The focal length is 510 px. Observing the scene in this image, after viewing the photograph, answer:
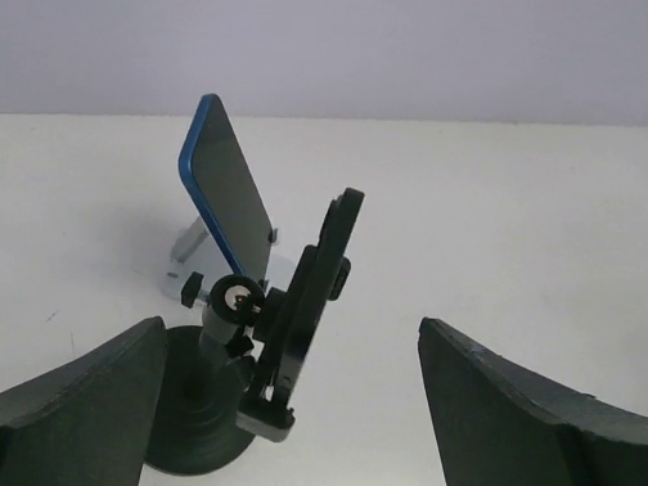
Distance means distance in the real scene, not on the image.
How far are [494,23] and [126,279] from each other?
1.448ft

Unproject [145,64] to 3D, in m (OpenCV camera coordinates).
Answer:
(-0.162, -0.162, 0.458)

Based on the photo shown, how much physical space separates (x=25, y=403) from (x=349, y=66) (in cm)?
50.3

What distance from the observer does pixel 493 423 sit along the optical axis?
93mm

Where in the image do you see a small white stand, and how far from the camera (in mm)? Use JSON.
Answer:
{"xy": [188, 248], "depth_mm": 401}

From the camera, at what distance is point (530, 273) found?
0.564 metres

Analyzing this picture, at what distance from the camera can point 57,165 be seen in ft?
1.445

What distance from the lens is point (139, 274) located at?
0.411 meters

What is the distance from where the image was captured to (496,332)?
0.504m

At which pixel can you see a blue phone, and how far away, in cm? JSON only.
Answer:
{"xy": [228, 189], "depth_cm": 32.4}

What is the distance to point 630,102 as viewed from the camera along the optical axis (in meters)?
0.741

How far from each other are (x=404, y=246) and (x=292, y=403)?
8.19 inches

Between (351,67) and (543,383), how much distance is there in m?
0.486

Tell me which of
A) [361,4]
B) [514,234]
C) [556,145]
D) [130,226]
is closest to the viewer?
[130,226]

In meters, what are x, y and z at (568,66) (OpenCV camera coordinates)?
(0.295, -0.212, 0.632)

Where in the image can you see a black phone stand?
[306,300]

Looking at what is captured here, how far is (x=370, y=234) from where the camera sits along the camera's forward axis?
517 millimetres

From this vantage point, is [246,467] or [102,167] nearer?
[246,467]

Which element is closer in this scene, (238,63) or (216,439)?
(216,439)

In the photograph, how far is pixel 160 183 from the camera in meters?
0.467
